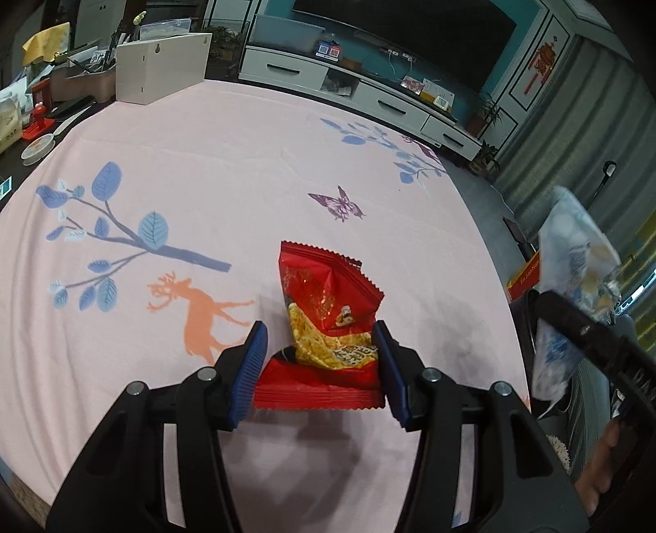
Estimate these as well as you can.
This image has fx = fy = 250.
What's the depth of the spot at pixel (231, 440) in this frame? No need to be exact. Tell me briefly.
About 11 cm.

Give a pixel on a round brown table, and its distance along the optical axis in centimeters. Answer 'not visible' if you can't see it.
not visible

